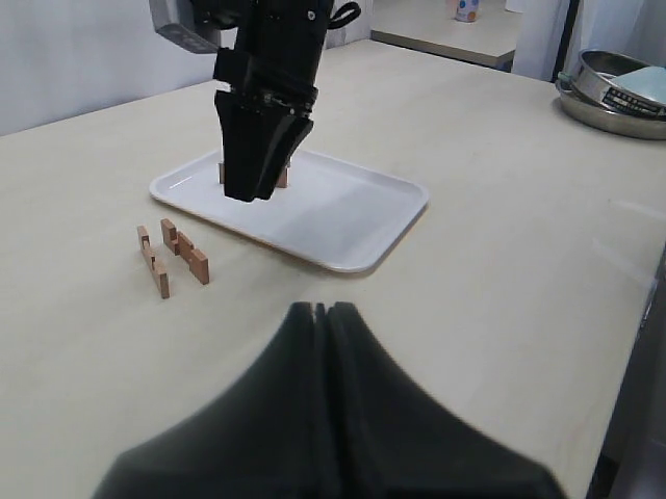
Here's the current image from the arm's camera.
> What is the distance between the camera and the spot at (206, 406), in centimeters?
The spot at (206, 406) sits about 32.1 centimeters away.
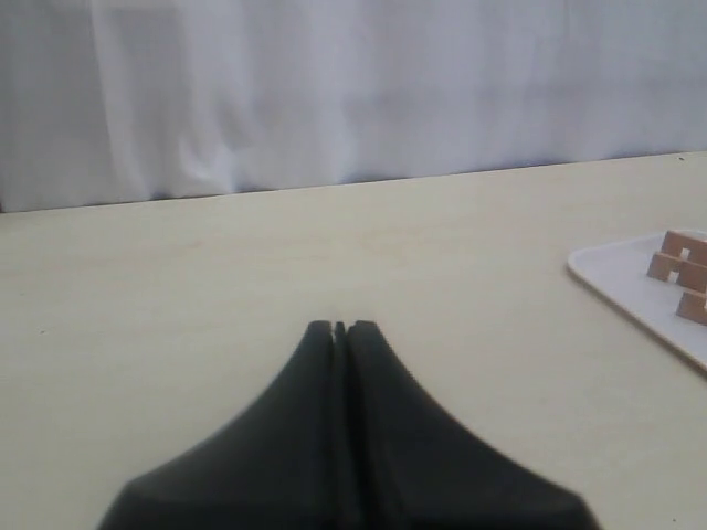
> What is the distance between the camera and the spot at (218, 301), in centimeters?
The spot at (218, 301) sits about 48.6 centimeters away.
